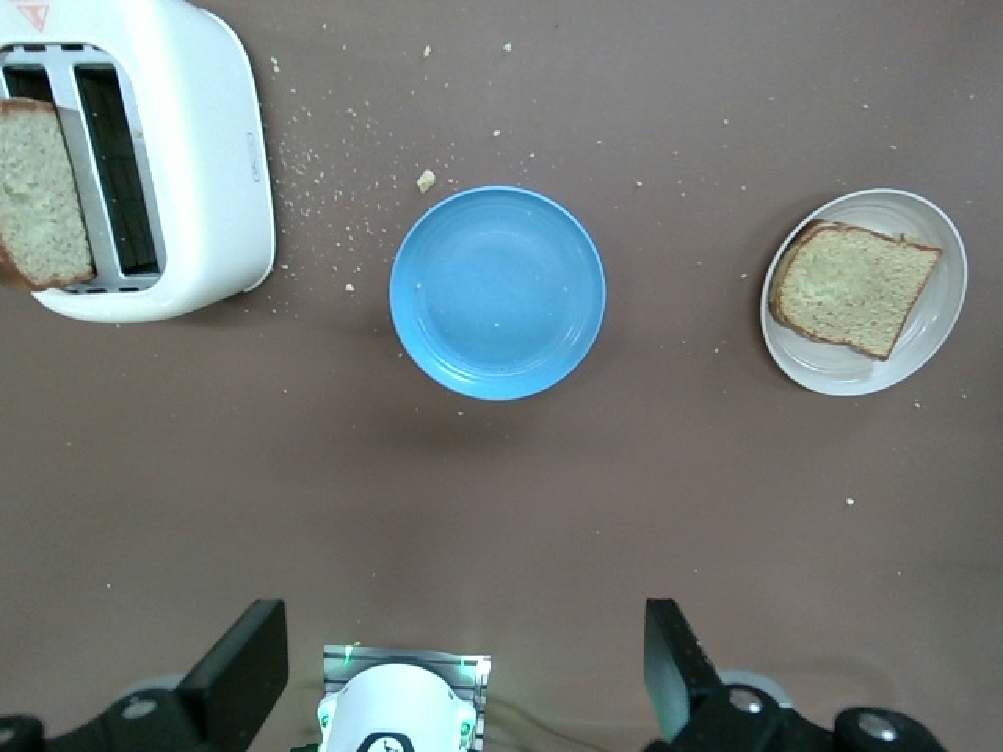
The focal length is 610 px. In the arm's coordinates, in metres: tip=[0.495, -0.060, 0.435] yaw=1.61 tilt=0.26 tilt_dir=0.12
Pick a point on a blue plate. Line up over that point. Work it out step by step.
Blue plate: pixel (496, 278)
Going straight down, the gripper lands at: (484, 292)
Offset right in the image ≈ 0.012 m
Offset up in the image ≈ 0.013 m
Image right, in the arm's axes = (cos(yaw), sin(yaw)) = (cos(1.61), sin(1.61)) = (-0.039, 0.999)
Image up, in the arm's axes = (-sin(yaw), cos(yaw)) = (-0.999, -0.039)
Move = offset right × image right + offset up × image up = 0.012 × (-0.039, 0.999) + 0.013 × (-0.999, -0.039) = (-0.013, 0.011) m
New position = tip + move = (0.495, -0.060) + (-0.013, 0.011) = (0.482, -0.049) m
Length of the move = √((-0.013)² + 0.011²) = 0.017 m
Lined up already (within 0.02 m)? 0.017 < 0.02, so yes
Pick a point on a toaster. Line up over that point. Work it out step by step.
Toaster: pixel (148, 79)
Going straight down, the gripper lands at: (484, 292)
Offset right in the image ≈ -0.200 m
Offset up in the image ≈ 0.167 m
Image right, in the arm's axes = (cos(yaw), sin(yaw)) = (cos(1.61), sin(1.61)) = (-0.039, 0.999)
Image up, in the arm's axes = (-sin(yaw), cos(yaw)) = (-0.999, -0.039)
Move = offset right × image right + offset up × image up = -0.200 × (-0.039, 0.999) + 0.167 × (-0.999, -0.039) = (-0.159, -0.206) m
New position = tip + move = (0.495, -0.060) + (-0.159, -0.206) = (0.336, -0.266) m
Length of the move = √((-0.159)² + (-0.206)²) = 0.260 m
Lined up already (within 0.02 m)? 0.260 ≥ 0.02, so no
